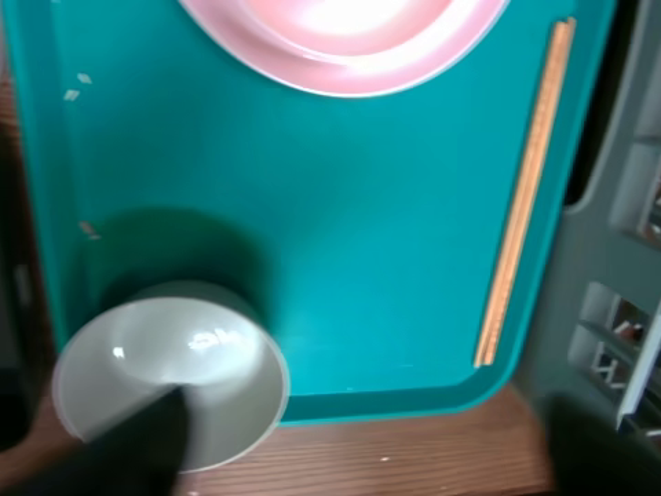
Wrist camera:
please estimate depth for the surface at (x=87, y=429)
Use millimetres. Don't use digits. Two hundred fifty-eight millimetres.
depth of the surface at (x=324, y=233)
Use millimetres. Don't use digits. Two hundred eighty-two millimetres.
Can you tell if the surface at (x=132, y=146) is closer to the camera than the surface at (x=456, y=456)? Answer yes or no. Yes.
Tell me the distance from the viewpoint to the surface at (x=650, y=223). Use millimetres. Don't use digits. Two hundred eighty-two millimetres.
